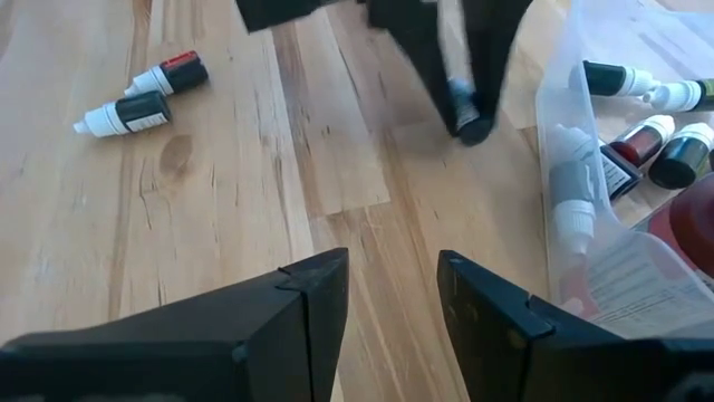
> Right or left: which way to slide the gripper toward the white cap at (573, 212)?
right
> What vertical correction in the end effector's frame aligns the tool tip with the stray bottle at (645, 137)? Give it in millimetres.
up: 22 mm
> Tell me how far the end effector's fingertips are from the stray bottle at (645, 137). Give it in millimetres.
164 mm
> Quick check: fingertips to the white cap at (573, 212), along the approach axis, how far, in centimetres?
5.6 cm
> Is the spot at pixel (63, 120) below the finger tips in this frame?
no
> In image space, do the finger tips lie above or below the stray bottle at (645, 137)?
below
